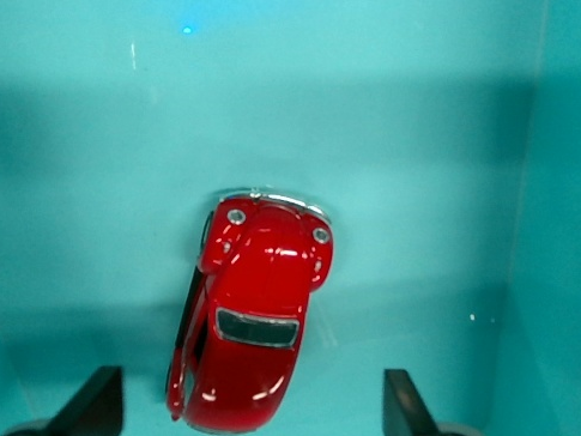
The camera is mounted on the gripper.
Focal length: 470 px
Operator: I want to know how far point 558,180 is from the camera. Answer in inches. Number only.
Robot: 6.9
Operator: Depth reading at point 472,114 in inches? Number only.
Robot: 7.0
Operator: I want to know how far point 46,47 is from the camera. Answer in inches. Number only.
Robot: 5.6
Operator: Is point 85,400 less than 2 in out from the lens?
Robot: no
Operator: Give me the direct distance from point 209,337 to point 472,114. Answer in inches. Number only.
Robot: 5.1
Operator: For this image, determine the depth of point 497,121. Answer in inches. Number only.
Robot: 7.1
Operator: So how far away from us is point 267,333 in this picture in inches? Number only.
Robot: 6.3
